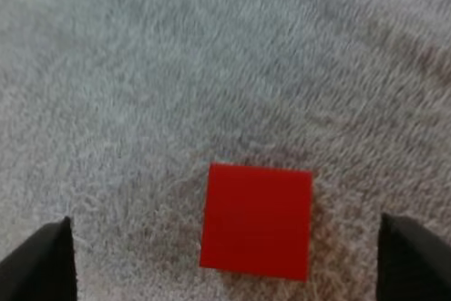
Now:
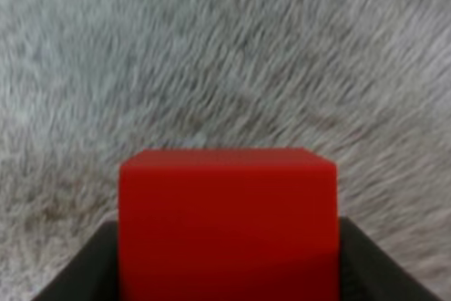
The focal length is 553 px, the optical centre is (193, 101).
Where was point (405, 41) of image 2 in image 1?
[373, 70]
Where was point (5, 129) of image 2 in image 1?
[108, 126]
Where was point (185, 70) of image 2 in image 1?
[226, 89]
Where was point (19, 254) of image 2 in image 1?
[112, 213]
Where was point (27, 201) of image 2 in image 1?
[119, 176]
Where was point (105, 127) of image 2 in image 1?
[173, 127]
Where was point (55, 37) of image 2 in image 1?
[143, 69]
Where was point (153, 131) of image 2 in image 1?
[205, 129]
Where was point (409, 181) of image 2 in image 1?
[380, 162]
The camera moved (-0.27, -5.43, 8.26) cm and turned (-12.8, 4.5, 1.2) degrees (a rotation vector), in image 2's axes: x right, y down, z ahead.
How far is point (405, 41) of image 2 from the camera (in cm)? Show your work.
Match in image 1: (373, 70)
Lens distortion: small
Without the rotation = (373, 70) rotated by (12.8, -4.5, -1.2) degrees = (330, -59)
Shift in y = -59 - 41 = -100 px
Pixels from centre = -59 - 101 = -160 px
Depth = (focal length * move down - pixels from centre * move ahead) / shift = (553 * (-5.43) - (-160) * 8.26) / (-100) = (-3002.79 - (-1321.6)) / (-100) = -1681.19 / (-100) = 16.8 cm
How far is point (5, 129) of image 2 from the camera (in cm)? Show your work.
Match in image 1: (108, 126)
Lens distortion: small
Without the rotation = (108, 126) rotated by (12.8, -4.5, -1.2) degrees = (60, 3)
Shift in y = 3 - 129 = -126 px
Pixels from centre = 3 - 101 = -98 px
Depth = (focal length * move down - pixels from centre * move ahead) / shift = (553 * (-5.43) - (-98) * 8.26) / (-126) = (-3002.79 - (-809.48)) / (-126) = -2193.31 / (-126) = 17.4 cm
